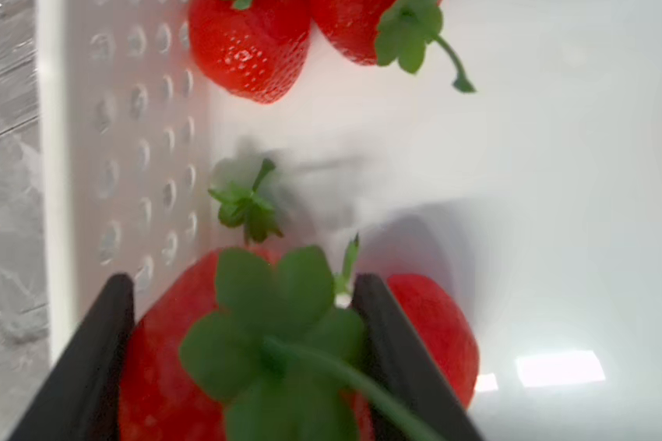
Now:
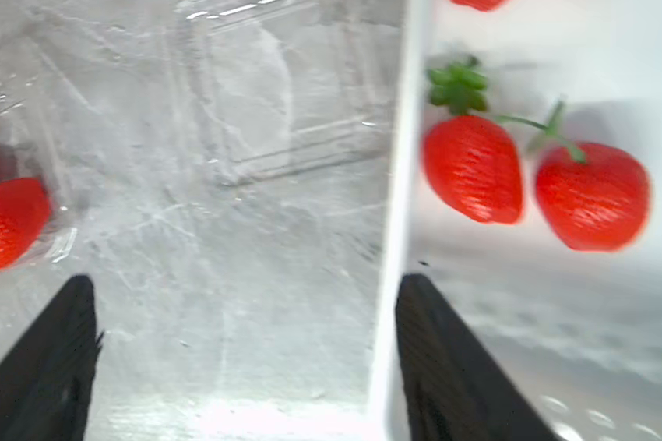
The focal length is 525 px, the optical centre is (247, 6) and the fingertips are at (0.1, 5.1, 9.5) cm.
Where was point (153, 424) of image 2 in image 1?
out of view
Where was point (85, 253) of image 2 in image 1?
out of view
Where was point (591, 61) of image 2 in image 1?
[406, 152]
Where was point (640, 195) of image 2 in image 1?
[465, 350]
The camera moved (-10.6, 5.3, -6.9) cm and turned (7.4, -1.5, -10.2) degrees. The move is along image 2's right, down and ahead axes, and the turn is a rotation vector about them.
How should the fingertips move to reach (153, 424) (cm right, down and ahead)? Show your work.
In image 1: out of view, so can't triangulate
Estimated depth ≈ 26.5 cm
Right of the camera ≈ -4.8 cm
Down from the camera ≈ 19.7 cm
From the fingertips = (right, down, depth) - fingertips = (-4.8, 19.7, 26.5) - (0.1, 5.1, 9.5) = (-4.9, 14.6, 17.0) cm
Would closing now pinch that exact spot? no
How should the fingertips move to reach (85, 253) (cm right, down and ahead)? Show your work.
In image 1: out of view, so can't triangulate
Estimated depth ≈ 29.1 cm
Right of the camera ≈ -9.0 cm
Down from the camera ≈ 12.8 cm
From the fingertips = (right, down, depth) - fingertips = (-9.0, 12.8, 29.1) - (0.1, 5.1, 9.5) = (-9.1, 7.7, 19.6) cm
Would closing now pinch that exact spot? no
